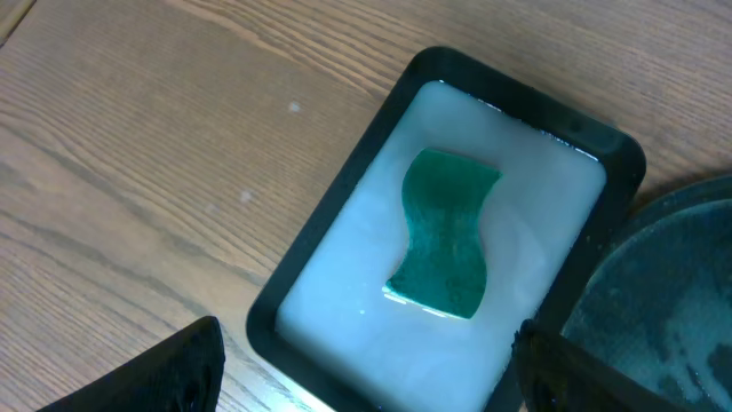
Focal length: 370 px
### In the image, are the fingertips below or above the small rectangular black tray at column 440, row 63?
The fingertips appear below the small rectangular black tray at column 440, row 63 in the image.

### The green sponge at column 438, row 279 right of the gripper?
yep

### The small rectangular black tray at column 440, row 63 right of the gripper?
yep

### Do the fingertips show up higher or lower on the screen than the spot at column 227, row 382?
In the frame, the fingertips appear higher than the spot at column 227, row 382.

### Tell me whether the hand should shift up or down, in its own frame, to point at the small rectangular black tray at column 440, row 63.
To aim directly at the small rectangular black tray at column 440, row 63, the end effector must shift, in its own frame, up.

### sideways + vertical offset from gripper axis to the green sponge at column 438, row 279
To line the gripper up with the green sponge at column 438, row 279 in its own frame, it should move 4.9 centimetres to the right and 9.0 centimetres down.

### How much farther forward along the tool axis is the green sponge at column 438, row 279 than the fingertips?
The remaining forward travel before the fingers are even with the green sponge at column 438, row 279 is 14.2 centimetres.

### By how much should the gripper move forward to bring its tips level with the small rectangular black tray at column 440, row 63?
The approach-axis offset between the TCP and the small rectangular black tray at column 440, row 63 is 24.7 centimetres.

